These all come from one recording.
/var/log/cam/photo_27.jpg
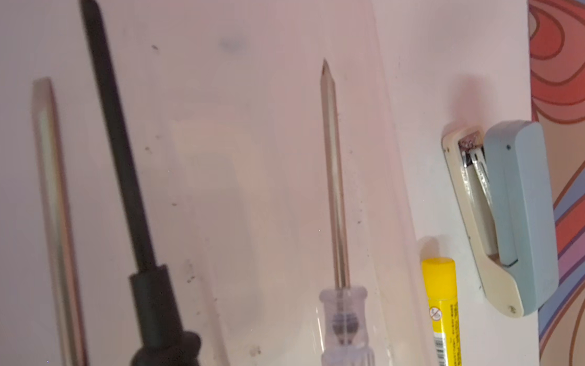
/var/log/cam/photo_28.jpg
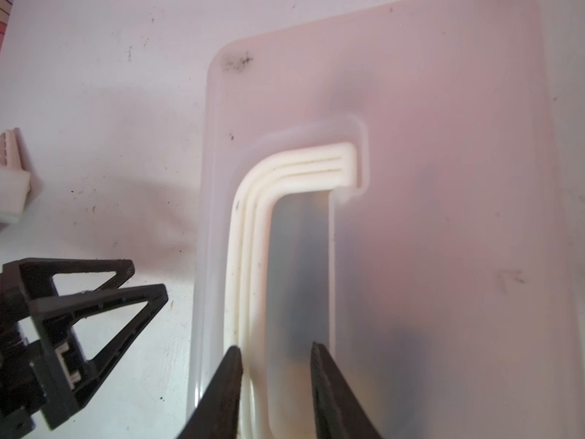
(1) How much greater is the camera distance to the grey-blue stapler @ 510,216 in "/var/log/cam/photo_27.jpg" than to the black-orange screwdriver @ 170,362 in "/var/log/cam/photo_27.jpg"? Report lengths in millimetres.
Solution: 152
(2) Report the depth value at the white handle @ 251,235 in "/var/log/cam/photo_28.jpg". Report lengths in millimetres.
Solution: 104
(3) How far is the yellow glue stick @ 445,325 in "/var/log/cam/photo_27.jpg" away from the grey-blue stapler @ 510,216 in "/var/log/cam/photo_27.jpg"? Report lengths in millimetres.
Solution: 91
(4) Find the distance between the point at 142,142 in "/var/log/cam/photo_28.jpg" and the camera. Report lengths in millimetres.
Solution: 290
